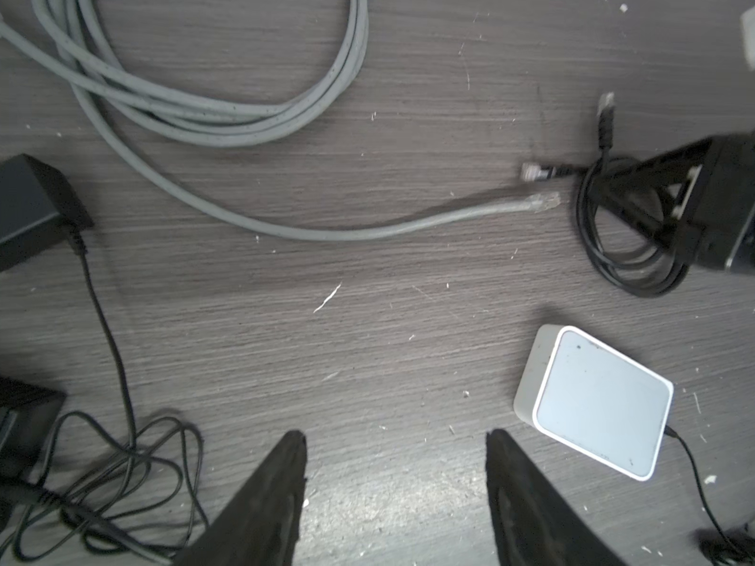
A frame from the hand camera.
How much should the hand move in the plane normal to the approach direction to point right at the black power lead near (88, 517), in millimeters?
Move the gripper 148 millimeters left and 85 millimeters down.
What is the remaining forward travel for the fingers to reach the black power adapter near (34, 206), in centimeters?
9 centimeters along the approach axis.
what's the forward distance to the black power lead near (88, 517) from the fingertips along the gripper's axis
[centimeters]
That'd be 3 centimeters.
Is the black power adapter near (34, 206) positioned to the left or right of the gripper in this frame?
Hmm, left.
